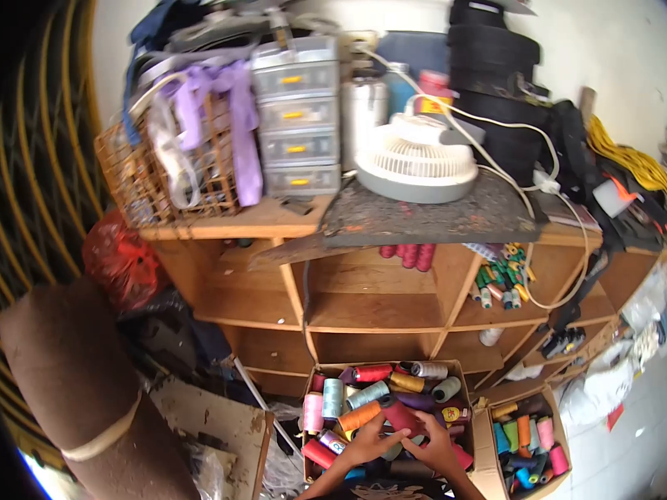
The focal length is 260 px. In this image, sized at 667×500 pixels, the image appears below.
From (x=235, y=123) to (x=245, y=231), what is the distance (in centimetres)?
17.4

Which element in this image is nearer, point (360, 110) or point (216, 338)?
point (360, 110)

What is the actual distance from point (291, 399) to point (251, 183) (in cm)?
108.5

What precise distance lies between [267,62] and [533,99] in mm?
438

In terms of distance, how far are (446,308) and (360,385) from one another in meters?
0.317

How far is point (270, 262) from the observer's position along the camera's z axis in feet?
1.136

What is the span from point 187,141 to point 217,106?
0.229 ft

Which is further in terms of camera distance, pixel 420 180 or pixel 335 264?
pixel 335 264

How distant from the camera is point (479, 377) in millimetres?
903

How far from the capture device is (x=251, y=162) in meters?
0.376

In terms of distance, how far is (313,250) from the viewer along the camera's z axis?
348 millimetres

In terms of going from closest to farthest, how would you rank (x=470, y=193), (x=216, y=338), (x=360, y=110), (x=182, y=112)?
1. (x=182, y=112)
2. (x=470, y=193)
3. (x=360, y=110)
4. (x=216, y=338)

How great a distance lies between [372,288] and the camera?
647mm

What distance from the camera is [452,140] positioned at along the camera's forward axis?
30.0 centimetres

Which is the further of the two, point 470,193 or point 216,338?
point 216,338

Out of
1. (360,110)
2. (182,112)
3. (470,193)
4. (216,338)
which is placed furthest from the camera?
(216,338)

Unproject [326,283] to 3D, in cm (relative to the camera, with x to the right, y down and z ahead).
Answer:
(-1.9, 8.8, 66.8)

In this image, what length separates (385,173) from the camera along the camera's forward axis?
0.334 meters

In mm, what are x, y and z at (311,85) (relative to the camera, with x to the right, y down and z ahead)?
(-41, -249, 330)

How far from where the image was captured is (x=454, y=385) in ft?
1.891

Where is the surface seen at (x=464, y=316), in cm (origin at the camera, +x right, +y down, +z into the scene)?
(31.7, 16.3, 55.4)

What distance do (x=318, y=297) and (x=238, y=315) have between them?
0.706 ft

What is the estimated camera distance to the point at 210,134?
31.3 centimetres
